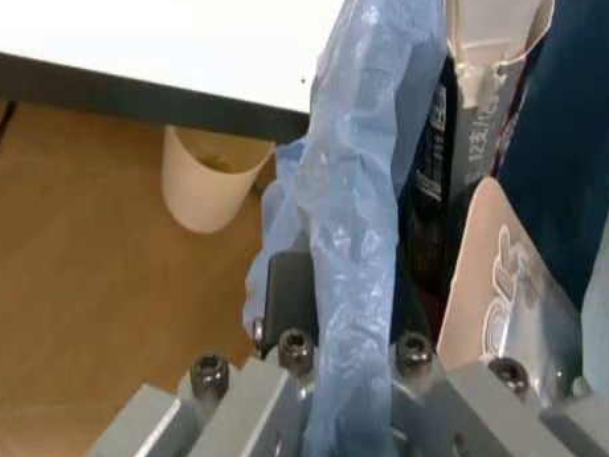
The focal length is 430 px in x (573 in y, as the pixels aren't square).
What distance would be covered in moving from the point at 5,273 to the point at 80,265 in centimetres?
12.9

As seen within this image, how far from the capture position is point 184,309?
0.921 m

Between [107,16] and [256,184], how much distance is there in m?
0.875

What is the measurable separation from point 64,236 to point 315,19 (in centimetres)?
80.4

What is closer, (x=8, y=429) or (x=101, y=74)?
(x=101, y=74)

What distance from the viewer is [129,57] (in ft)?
0.627

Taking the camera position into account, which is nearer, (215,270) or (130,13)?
(130,13)

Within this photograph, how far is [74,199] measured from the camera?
2.954ft

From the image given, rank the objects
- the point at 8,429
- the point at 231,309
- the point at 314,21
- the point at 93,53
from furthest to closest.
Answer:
the point at 231,309 → the point at 8,429 → the point at 314,21 → the point at 93,53

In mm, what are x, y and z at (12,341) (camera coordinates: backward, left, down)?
(-771, 539, 156)

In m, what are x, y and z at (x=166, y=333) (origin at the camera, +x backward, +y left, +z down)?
(-0.890, 0.291, 0.165)

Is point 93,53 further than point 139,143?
No

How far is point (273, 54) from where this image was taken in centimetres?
22.6

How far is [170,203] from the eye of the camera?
949 millimetres

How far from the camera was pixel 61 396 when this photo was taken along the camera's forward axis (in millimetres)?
775

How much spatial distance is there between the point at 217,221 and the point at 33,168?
0.391 m

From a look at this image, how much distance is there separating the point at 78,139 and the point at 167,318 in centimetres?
36.5

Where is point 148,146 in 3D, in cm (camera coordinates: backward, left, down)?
(-101.3, 37.0, -14.6)

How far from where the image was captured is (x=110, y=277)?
2.886 feet

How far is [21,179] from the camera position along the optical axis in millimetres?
870

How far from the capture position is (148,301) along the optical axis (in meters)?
0.896

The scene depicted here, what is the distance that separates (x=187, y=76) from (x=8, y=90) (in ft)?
0.264

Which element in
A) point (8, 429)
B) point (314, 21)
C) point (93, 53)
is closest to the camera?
point (93, 53)
